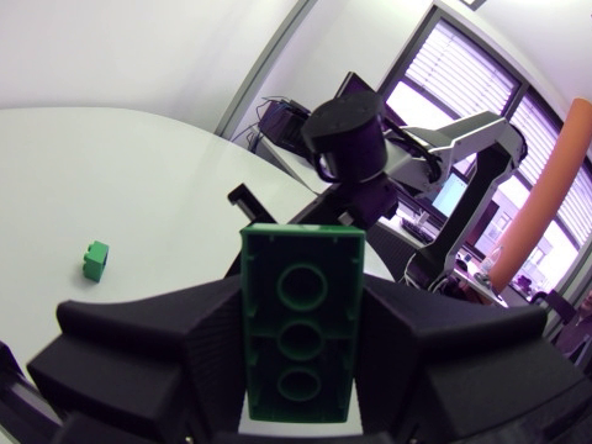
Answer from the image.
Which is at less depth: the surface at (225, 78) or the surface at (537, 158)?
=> The surface at (225, 78)
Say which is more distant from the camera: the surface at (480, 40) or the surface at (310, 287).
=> The surface at (480, 40)
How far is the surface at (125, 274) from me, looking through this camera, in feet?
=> 0.9 feet
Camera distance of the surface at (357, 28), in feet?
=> 6.0 feet
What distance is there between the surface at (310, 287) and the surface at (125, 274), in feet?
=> 1.0 feet
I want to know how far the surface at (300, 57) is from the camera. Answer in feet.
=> 6.0 feet
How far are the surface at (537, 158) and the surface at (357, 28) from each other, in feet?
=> 7.0 feet
